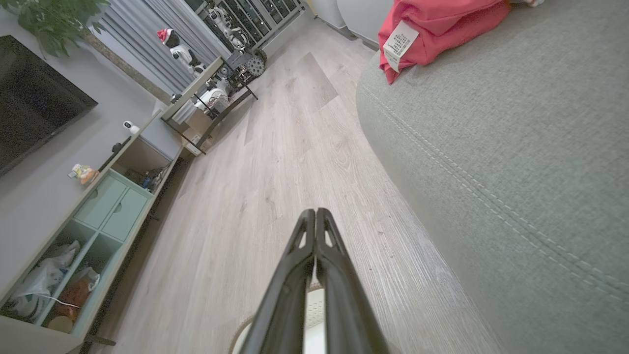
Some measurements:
The point at (62, 310) is less than 0.5 m from camera, true? Return a boolean.
false

Estimate, in the real 3D scene, the distance from the point at (540, 73) to the low cabinet @ (99, 212). [m] Use a full sentence.
Between the point at (540, 73) and the low cabinet @ (99, 212), the distance is 1.94 m.

How far is the point at (224, 161) from where the picture was taken, in m? Use a full sentence.
Looking through the camera, the point at (224, 161) is about 1.83 m away.

In this picture, how far from the camera is the low cabinet @ (99, 212), in m? Tell me briefly.
The low cabinet @ (99, 212) is at a depth of 1.44 m.

Please tell me the depth of the point at (36, 265) as seen from the camera. [m] Tell me briefly.
The point at (36, 265) sits 1.18 m from the camera.

Ranking the point at (300, 86) and the point at (235, 130) by distance from the camera, which comes out farther? Use a full sentence.
Between the point at (300, 86) and the point at (235, 130), the greater distance from the camera belongs to the point at (235, 130).

So how far away from us is the point at (505, 166) in this picture, in m? Use a full sentence.
Along the camera's viewing axis, the point at (505, 166) is 0.19 m out.

